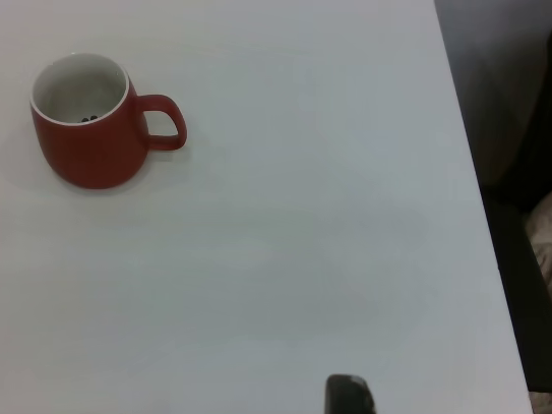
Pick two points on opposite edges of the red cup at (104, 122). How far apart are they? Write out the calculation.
Real size: about 11.2 cm
Edges: (65, 57), (135, 172)
Apparent size = sqrt((135 - 65)^2 + (172 - 57)^2) = 135 px
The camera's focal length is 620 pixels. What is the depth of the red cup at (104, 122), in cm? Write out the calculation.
Distance = focal length * real size / apparent size = 620 * 11.2 / 135 = 51.4 cm
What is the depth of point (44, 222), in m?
0.538
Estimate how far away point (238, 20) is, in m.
0.655
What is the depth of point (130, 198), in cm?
55.1
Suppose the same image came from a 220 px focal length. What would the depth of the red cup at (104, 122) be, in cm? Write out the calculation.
Distance = focal length * real size / apparent size = 220 * 11.2 / 135 = 18.3 cm
